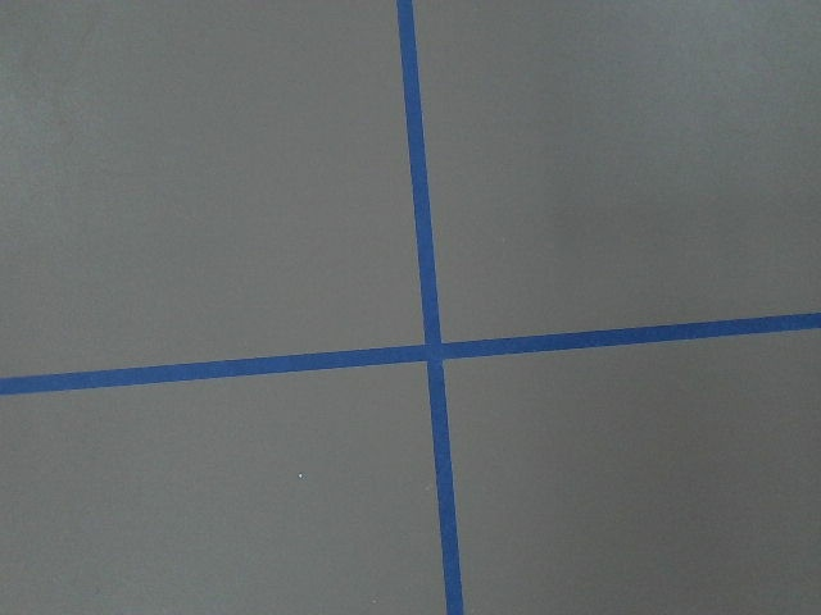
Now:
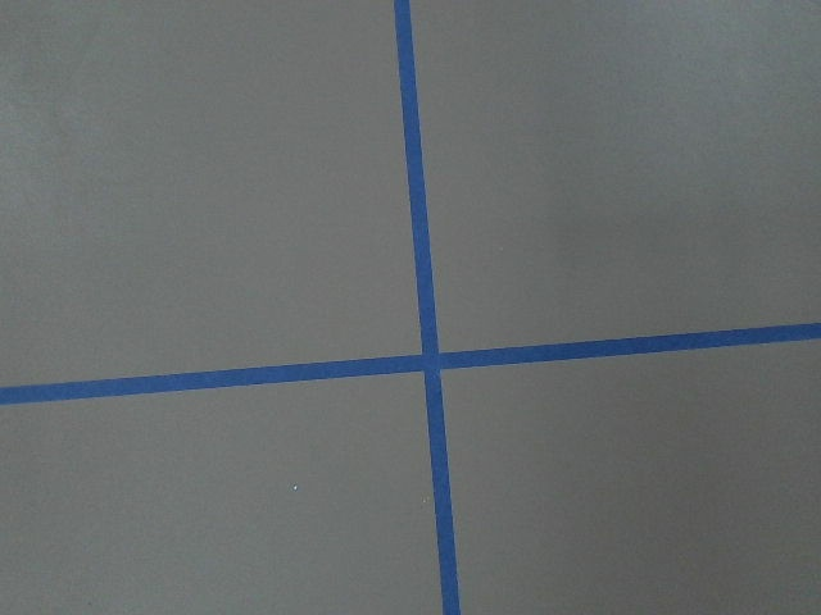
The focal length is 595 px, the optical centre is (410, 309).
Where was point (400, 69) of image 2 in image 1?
[403, 60]
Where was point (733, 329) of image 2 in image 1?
[730, 319]
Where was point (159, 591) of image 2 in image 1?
[167, 577]
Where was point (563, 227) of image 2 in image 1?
[565, 218]
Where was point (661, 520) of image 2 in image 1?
[659, 506]
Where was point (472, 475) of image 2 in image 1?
[474, 463]
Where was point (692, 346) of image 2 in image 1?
[690, 336]
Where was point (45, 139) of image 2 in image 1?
[47, 129]
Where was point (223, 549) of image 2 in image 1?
[230, 536]
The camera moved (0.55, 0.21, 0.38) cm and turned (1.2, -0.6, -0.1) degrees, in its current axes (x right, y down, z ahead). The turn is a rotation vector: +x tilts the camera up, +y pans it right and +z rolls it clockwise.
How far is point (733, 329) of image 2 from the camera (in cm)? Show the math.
Same point in image 1: (730, 319)
Lens distortion: small
With the camera's turn undone = (730, 319) rotated by (-1.2, 0.6, 0.1) degrees = (738, 332)
Shift in x = 738 - 733 = 5 px, too small to triangulate
Depth: about 37.5 cm
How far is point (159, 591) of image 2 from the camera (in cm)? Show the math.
Same point in image 1: (167, 577)
Lens distortion: small
With the camera's turn undone = (167, 577) rotated by (-1.2, 0.6, 0.1) degrees = (171, 591)
Shift in x = 171 - 159 = 12 px
Pixels from centre = 171 - 410 = -239 px
Depth = (focal length * move right - pixels from centre * move ahead) / shift = (595 * 0.55 - (-239) * 0.38) / 12 = (327.25 - (-90.82)) / 12 = 418.07 / 12 = 34.8 cm
